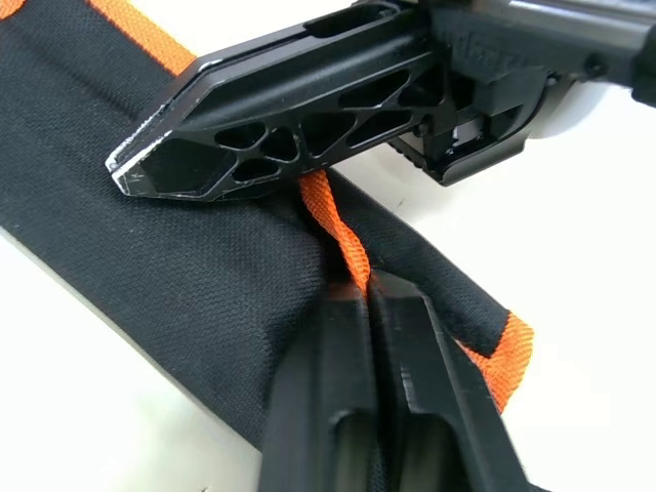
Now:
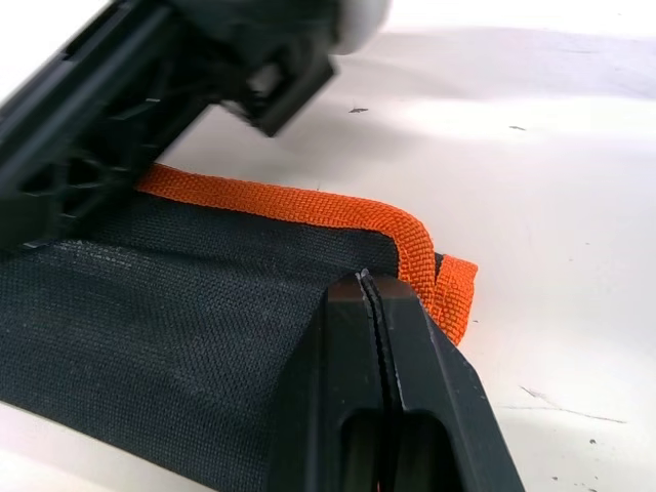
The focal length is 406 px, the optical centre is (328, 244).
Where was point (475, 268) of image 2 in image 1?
[531, 331]
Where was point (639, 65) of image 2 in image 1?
out of view
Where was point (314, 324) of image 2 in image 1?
on the gripper
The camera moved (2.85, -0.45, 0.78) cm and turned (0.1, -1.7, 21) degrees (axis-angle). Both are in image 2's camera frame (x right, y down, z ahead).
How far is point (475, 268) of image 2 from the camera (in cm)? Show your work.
Match in image 1: (531, 331)
Lens distortion: small
Without the rotation = (531, 331) rotated by (-0.1, 1.7, -21) degrees = (564, 251)
Shift in x = 564 − 475 = 89 px
Pixels from centre = 564 − 328 = 236 px
Depth = (focal length × move right − pixels from centre × move ahead) / shift = (406 × 2.85 − 236 × 0.78) / 89 = (1157.1 − 184.08) / 89 = 973.02 / 89 = 10.9 cm
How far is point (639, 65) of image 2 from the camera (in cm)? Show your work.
Match in image 1: out of view, so can't triangulate
Estimated depth ≈ 16.2 cm
